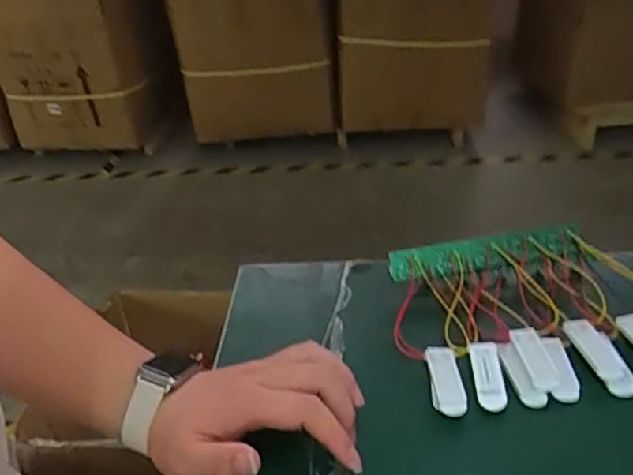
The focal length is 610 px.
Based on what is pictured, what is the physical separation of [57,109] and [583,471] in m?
2.481

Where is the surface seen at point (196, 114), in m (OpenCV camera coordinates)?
(-0.500, -0.513, 2.544)

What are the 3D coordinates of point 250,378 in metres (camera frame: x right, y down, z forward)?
(-0.042, 0.090, 0.391)

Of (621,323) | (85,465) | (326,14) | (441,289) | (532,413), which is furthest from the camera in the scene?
(326,14)

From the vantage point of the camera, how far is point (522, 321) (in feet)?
1.645

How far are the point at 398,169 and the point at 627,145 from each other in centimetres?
90.7

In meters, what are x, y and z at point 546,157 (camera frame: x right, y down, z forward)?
(0.932, -0.324, 2.483)

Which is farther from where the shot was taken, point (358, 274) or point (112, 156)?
point (112, 156)

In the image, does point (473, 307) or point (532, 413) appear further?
point (473, 307)

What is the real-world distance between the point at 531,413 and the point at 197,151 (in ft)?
7.499

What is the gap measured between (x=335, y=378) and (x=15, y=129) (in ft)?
8.374

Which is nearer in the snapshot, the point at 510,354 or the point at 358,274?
the point at 510,354

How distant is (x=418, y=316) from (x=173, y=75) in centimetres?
223.3

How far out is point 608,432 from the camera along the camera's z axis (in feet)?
1.348

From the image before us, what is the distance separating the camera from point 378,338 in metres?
0.499

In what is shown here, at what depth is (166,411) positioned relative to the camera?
1.298 feet

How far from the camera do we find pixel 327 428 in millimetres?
362

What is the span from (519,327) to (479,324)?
0.102 feet

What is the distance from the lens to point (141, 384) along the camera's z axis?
1.341 ft

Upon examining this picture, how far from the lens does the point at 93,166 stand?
255.7 centimetres

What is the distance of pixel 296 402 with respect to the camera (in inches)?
14.60

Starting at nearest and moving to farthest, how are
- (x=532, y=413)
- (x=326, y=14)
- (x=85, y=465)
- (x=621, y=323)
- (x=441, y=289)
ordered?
(x=532, y=413) → (x=621, y=323) → (x=441, y=289) → (x=85, y=465) → (x=326, y=14)

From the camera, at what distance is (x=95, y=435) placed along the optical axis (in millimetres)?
657
